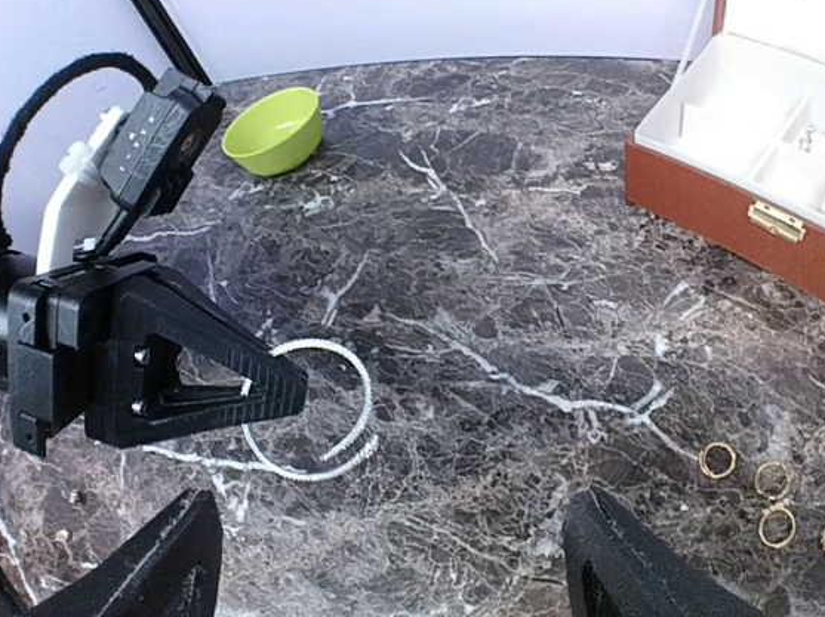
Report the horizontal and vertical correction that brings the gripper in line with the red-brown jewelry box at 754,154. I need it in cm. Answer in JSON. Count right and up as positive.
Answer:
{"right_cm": 27.1, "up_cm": 2.8}
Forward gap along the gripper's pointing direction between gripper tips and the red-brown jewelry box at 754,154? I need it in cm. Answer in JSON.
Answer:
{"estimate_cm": 25.1}
